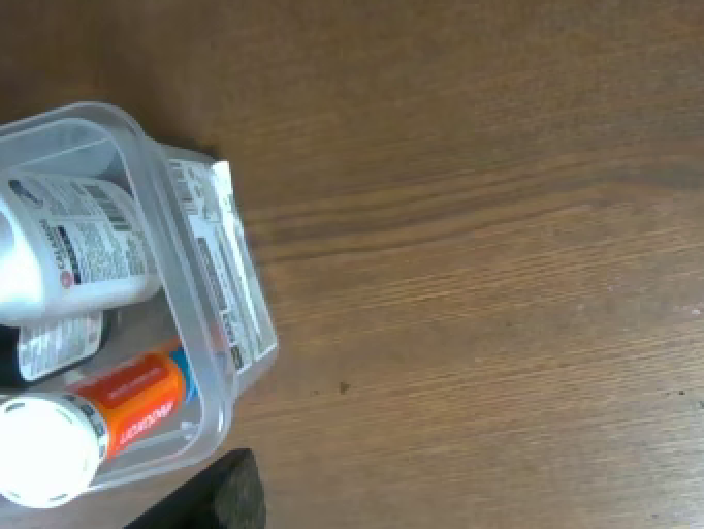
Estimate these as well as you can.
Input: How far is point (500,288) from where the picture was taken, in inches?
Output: 12.6
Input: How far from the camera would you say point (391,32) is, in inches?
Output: 12.6
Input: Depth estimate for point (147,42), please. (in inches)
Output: 13.6
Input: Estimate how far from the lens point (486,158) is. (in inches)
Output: 12.4
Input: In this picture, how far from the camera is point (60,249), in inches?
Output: 10.7
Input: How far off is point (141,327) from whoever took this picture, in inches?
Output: 14.2
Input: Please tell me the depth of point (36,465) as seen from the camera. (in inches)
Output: 8.6
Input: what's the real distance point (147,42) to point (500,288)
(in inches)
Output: 8.3
